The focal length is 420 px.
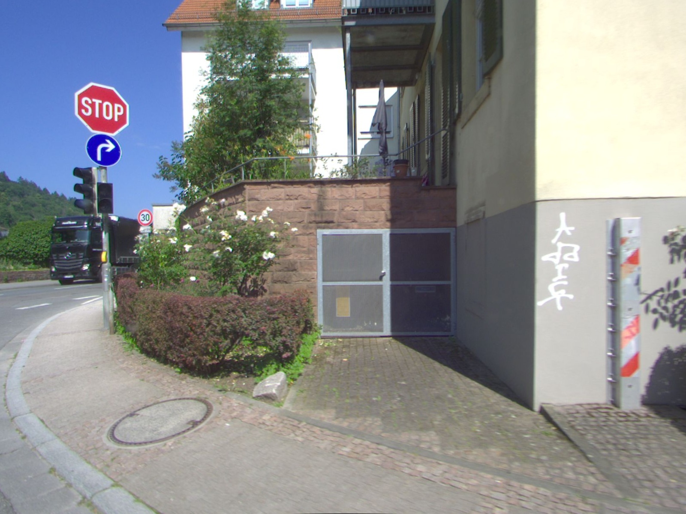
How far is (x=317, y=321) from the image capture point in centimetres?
657

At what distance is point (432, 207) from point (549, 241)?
10.1ft

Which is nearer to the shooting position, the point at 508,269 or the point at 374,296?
the point at 508,269

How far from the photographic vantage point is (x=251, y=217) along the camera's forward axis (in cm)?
578

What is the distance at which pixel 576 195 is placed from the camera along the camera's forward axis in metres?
3.49

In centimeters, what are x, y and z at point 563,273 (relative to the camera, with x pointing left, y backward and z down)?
(-183, -349, 13)

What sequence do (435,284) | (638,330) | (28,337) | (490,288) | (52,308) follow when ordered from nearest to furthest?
(638,330), (490,288), (435,284), (28,337), (52,308)

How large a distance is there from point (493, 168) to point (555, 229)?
147 centimetres

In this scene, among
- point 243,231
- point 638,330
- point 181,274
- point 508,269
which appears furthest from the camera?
point 181,274

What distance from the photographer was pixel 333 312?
321 inches

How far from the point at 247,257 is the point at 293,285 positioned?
1.45 m

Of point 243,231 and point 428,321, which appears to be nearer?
point 243,231

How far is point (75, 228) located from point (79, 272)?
2510 mm

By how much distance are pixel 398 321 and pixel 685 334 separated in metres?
3.71

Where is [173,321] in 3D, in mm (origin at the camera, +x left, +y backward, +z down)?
(1944, -4804, 712)

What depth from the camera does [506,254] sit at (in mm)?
4326

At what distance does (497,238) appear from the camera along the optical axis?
4573 millimetres

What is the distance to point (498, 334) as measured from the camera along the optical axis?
4524 millimetres

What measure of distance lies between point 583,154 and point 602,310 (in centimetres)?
125

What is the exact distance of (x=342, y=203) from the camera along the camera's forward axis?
660 cm

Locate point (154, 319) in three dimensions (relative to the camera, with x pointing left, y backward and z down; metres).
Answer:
(2.42, -5.40, 0.78)

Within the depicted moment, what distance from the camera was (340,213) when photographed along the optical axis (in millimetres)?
6601

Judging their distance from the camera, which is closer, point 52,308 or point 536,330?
point 536,330
